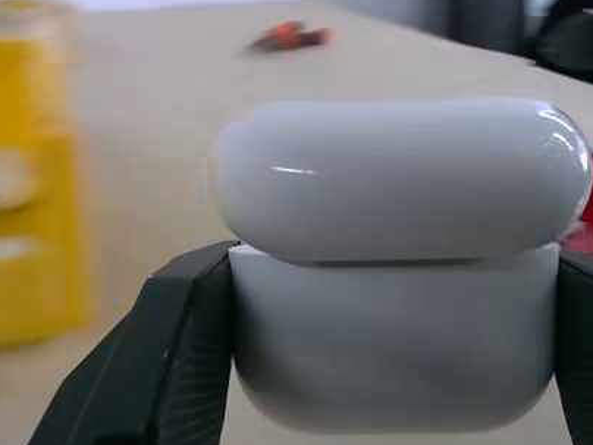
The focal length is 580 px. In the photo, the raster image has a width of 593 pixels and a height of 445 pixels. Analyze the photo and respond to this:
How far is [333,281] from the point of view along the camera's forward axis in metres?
0.084

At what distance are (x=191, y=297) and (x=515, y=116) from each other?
5.0cm

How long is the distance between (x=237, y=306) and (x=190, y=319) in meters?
0.017

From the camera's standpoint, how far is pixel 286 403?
8.8cm

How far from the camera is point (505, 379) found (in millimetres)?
83

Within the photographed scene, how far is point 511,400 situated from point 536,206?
30 mm

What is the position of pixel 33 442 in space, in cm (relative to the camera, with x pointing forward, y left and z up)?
(6.3, 2.8, -2.3)

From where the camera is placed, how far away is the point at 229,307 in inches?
3.53

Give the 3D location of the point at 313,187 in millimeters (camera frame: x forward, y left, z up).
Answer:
(78, -2, 5)

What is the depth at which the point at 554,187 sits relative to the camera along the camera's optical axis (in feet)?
0.246

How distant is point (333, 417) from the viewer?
8.8cm

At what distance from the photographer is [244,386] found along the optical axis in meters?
0.093

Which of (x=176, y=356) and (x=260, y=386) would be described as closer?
(x=176, y=356)

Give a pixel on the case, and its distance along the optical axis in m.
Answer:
(398, 253), 0.081 m

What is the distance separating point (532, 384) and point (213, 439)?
1.84 inches

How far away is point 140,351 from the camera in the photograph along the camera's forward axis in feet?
0.221
